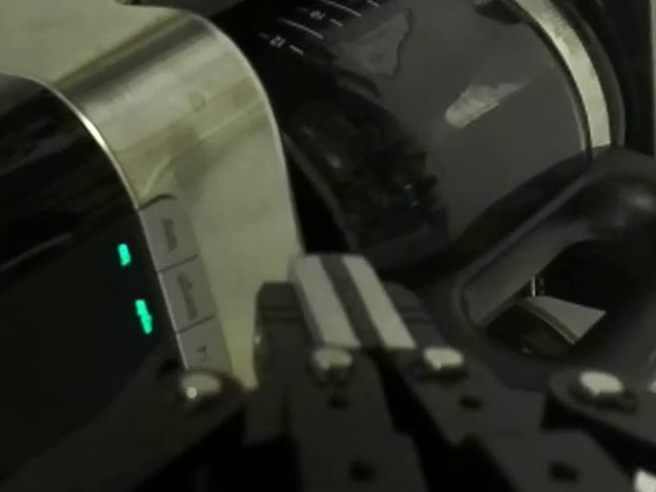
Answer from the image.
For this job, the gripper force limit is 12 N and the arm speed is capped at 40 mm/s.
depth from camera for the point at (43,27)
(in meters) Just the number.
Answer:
0.236
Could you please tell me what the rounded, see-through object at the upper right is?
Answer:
A glass coffee carafe
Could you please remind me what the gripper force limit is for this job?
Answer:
The gripper force limit is 12 N.
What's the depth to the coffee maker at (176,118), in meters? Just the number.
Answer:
0.207
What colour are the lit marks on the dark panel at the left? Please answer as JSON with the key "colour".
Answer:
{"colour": "green"}
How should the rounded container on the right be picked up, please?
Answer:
Please grip it firmly by its black handle and keep it level, as it may be hot and breakable.
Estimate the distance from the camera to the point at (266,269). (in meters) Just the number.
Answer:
0.227
